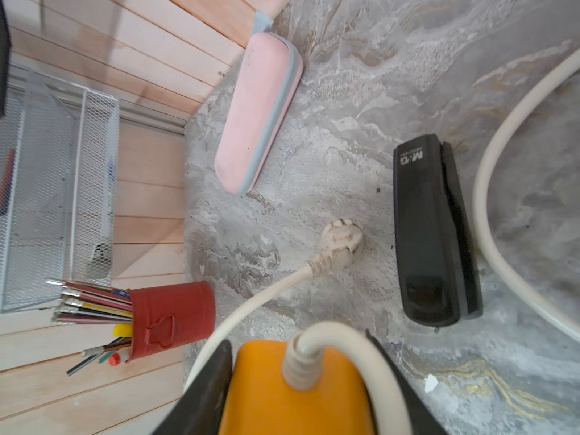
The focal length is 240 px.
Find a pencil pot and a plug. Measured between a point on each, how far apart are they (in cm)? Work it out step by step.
Pencil pot: pixel (174, 310), depth ≈ 35.9 cm
Plug: pixel (343, 236), depth ≈ 19.6 cm
Offset across the image ≈ 24.9 cm
Depth offset = 35.9 - 19.6 = 16.3 cm
Distance = √(offset across the image² + depth offset²) = √(24.9² + 16.3²) = 29.8 cm
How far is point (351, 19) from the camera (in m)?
0.226
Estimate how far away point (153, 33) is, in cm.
37.1
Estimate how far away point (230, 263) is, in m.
0.373
